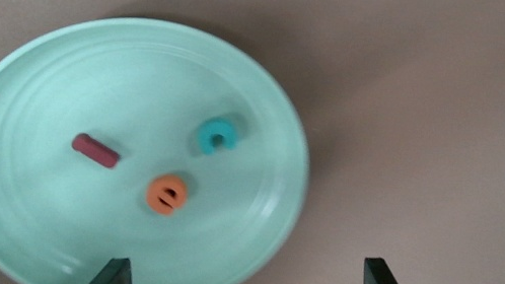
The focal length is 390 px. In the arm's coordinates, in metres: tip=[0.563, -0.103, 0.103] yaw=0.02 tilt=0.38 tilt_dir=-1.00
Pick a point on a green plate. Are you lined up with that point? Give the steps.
Green plate: pixel (69, 83)
Spot straight below the gripper: (224, 153)
Error right in the image: about -0.083 m
Error up in the image: about 0.056 m
Image right, in the arm's axes = (cos(yaw), sin(yaw)) = (cos(0.02), sin(0.02)) = (1.000, 0.020)
Image up, in the arm's axes = (-sin(yaw), cos(yaw)) = (-0.020, 1.000)
Move = error right * image right + error up * image up = -0.083 * (1.000, 0.020) + 0.056 * (-0.020, 1.000) = (-0.084, 0.054) m
Target = tip + move = (0.563, -0.103) + (-0.084, 0.054) = (0.479, -0.049) m
Length of the move = sqrt((-0.084)^2 + 0.054^2) = 0.100 m
Lined up (within 0.02 m)? 0.100 >= 0.02, so no
